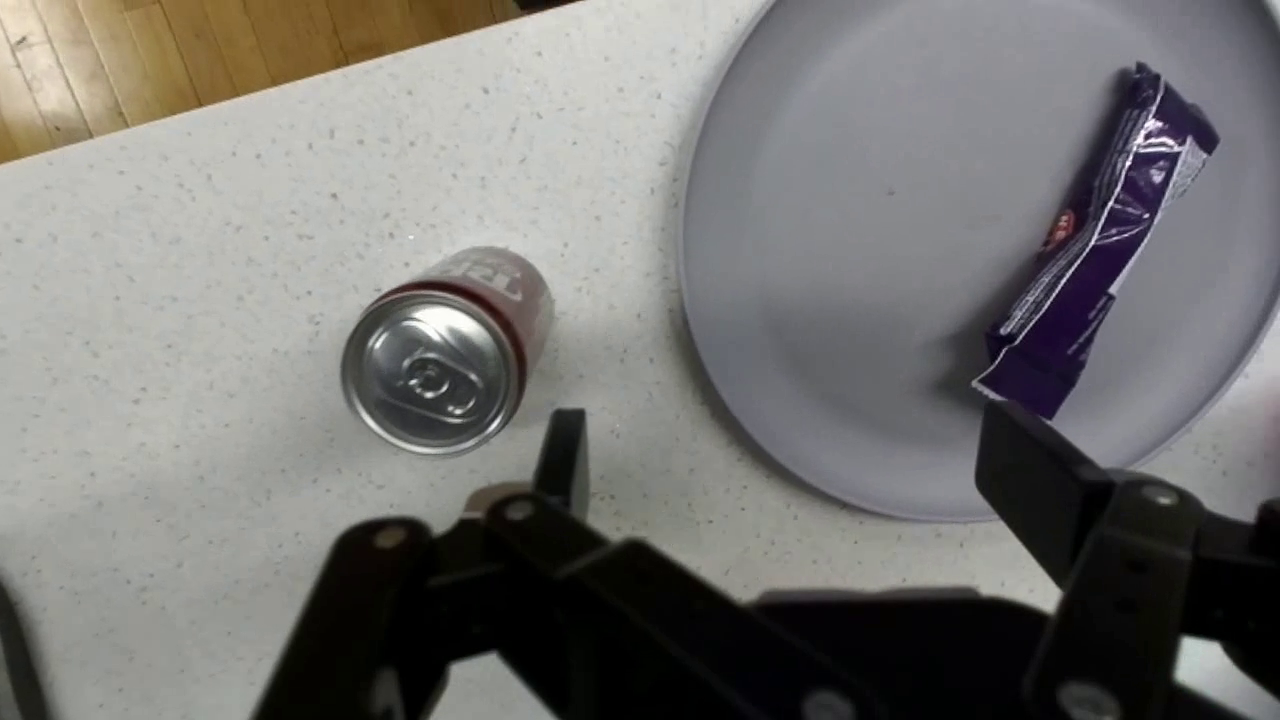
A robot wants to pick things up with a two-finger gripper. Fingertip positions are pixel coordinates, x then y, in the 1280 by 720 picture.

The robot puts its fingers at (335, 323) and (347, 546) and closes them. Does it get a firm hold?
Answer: No

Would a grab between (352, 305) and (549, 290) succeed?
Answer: Yes

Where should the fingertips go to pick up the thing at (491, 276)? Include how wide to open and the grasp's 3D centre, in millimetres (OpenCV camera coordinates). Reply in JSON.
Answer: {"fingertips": [[365, 271], [538, 423]], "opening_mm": 78, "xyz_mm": [-67, -1, 253]}

